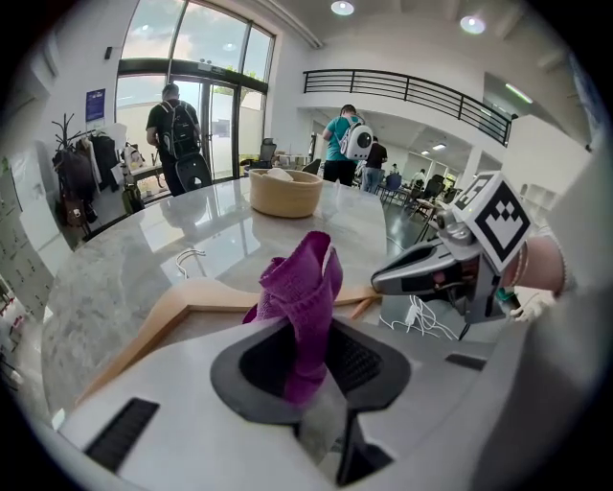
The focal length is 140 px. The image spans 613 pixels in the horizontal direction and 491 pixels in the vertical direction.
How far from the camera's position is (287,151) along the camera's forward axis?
4277 millimetres

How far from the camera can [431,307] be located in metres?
1.011

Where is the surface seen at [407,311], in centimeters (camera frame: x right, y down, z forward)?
(84.6, 54.8, 99.7)

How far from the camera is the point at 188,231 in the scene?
26.1 centimetres

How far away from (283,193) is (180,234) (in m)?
0.240

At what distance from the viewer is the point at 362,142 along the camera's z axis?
1.322m

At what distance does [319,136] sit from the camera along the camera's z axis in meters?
5.804

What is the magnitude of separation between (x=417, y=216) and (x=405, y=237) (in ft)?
5.890

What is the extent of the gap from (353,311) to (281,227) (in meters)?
0.221

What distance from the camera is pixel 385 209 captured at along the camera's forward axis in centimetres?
335.9

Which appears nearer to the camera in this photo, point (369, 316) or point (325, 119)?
point (369, 316)

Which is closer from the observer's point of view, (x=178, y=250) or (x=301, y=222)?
(x=178, y=250)

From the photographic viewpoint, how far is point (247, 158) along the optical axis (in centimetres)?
351.4

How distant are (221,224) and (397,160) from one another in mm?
7357

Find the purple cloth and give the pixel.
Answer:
(301, 279)

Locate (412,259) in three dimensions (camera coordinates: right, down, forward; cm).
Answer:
(15.3, 2.0, 18.0)

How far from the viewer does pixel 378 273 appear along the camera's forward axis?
18.6 centimetres

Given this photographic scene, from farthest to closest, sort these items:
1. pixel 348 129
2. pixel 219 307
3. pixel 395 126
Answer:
pixel 395 126, pixel 348 129, pixel 219 307
